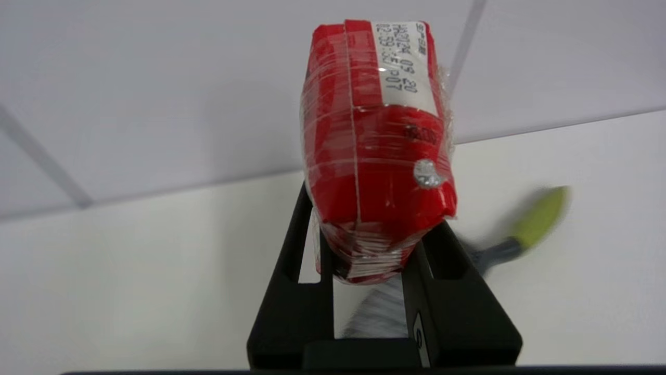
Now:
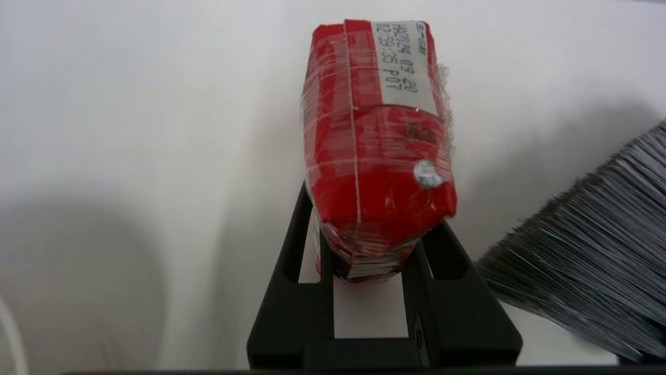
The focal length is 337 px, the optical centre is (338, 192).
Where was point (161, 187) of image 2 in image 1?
[178, 346]
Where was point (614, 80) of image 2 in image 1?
hidden
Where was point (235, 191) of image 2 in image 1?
[220, 334]
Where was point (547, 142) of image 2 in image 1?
hidden
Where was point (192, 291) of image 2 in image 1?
out of view
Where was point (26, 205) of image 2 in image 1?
out of view
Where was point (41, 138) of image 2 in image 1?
[98, 341]
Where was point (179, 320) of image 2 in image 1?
out of view
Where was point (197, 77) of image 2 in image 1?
[179, 272]
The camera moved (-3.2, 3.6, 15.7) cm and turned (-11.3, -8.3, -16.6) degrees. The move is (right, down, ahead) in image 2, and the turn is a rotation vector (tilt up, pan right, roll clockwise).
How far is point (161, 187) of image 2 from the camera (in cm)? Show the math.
Match in image 1: (178, 346)
Lens distortion: small
Corrected for the turn = (178, 346) rotated by (11.3, 8.3, 16.6) degrees = (217, 227)
Shift in x = 217 - 161 = 56 px
Pixels from centre = 217 - 338 = -121 px
Depth = (focal length * move right - pixels from centre * move ahead) / shift = (337 * (-3.2) - (-121) * 15.7) / 56 = (-1078.4 - (-1899.7)) / 56 = 821.3 / 56 = 14.7 cm
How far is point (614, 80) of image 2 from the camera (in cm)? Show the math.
Match in image 1: hidden, so can't triangulate
Depth by eye: about 20.5 cm
